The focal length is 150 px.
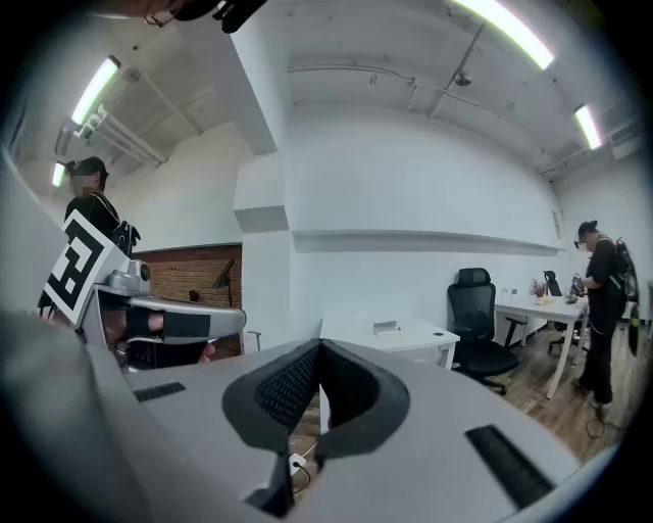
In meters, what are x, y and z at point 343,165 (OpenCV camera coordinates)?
(0.144, -0.814, 1.193)

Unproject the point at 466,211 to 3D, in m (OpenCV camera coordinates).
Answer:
(1.310, -0.460, 1.110)

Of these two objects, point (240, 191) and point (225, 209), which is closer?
point (240, 191)

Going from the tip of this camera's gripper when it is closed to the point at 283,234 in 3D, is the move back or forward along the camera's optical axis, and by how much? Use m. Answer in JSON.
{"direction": "forward", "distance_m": 1.010}

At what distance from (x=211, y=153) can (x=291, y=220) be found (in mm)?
1376

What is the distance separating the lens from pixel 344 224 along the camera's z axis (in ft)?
3.74

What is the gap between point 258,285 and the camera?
108.7 centimetres

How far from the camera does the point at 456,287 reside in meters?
1.15

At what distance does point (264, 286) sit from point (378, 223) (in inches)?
38.40

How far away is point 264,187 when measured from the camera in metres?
1.00

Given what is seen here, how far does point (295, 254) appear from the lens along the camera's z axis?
4.100ft

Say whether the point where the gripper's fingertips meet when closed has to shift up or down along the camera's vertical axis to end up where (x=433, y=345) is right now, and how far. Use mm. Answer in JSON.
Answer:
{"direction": "down", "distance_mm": 387}

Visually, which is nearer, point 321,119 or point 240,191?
point 240,191

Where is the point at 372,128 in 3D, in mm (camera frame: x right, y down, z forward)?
(468, -1341, 1237)

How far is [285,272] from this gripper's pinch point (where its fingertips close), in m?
1.02

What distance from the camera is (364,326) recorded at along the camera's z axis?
100.3 centimetres

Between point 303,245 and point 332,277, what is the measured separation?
0.36 m

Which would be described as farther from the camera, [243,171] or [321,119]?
[321,119]

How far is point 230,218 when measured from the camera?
120.1 centimetres

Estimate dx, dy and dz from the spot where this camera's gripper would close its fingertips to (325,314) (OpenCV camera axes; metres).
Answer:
(0.003, 0.384, 1.128)

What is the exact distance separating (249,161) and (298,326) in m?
1.41

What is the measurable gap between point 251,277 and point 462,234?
6.030 ft

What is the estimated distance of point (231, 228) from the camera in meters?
1.19

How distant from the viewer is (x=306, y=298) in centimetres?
124.9

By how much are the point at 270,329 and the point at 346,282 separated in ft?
2.27
